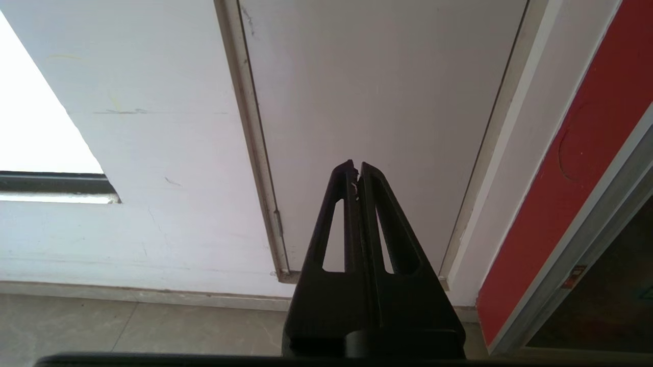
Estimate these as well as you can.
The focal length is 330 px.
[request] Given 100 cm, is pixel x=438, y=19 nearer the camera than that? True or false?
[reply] True.
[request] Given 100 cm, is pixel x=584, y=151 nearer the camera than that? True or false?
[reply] True.
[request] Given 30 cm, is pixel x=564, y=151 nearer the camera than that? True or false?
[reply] False.
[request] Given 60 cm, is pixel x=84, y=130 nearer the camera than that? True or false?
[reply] False.
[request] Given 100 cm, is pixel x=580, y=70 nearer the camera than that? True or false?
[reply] True.
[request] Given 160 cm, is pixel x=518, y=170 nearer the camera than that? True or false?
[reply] True.
